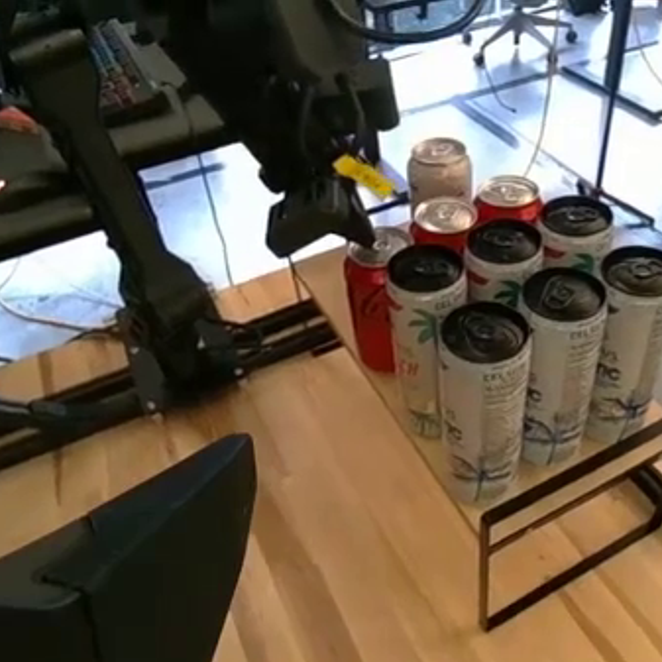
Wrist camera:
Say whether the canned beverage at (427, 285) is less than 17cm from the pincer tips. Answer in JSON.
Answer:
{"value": false}
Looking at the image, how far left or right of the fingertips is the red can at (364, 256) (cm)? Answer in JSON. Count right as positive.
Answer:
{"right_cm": -5.6}
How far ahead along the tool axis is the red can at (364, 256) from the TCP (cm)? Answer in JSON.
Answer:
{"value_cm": 41.7}
